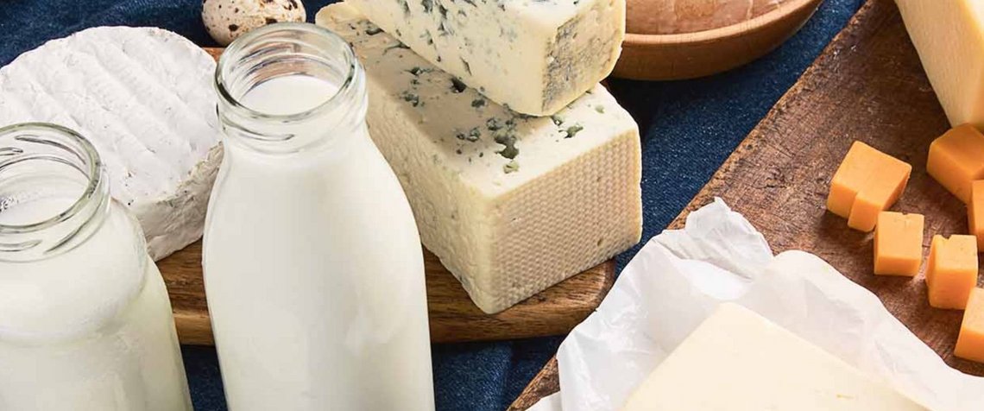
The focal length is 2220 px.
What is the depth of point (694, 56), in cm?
88.4
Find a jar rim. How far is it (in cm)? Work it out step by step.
Location: (272, 32)
Opposite edges: (215, 76), (357, 68)
Size in the image = √((357 - 215)² + (76 - 68)²) = 142 px
Actual size ≈ 3.9 cm
Depth = focal length × actual size / size in the image = 2220 × 3.9 / 142 = 61.0 cm
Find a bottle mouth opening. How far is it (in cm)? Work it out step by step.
Location: (285, 62)
Opposite edges: (216, 78), (356, 57)
Size in the image = √((356 - 216)² + (78 - 57)²) = 142 px
Actual size ≈ 3.9 cm
Depth = focal length × actual size / size in the image = 2220 × 3.9 / 142 = 61.0 cm
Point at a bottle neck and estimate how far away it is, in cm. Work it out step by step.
Location: (289, 90)
Opposite edges: (217, 91), (364, 87)
Size in the image = √((364 - 217)² + (91 - 87)²) = 147 px
Actual size ≈ 4.1 cm
Depth = focal length × actual size / size in the image = 2220 × 4.1 / 147 = 61.9 cm
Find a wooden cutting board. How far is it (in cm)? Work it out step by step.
Location: (441, 300)
Opposite edges: (166, 281), (595, 307)
Size in the image = √((595 - 166)² + (307 - 281)²) = 430 px
Actual size ≈ 15.7 cm
Depth = focal length × actual size / size in the image = 2220 × 15.7 / 430 = 81.1 cm
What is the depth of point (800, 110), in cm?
86.9
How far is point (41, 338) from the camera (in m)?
0.641
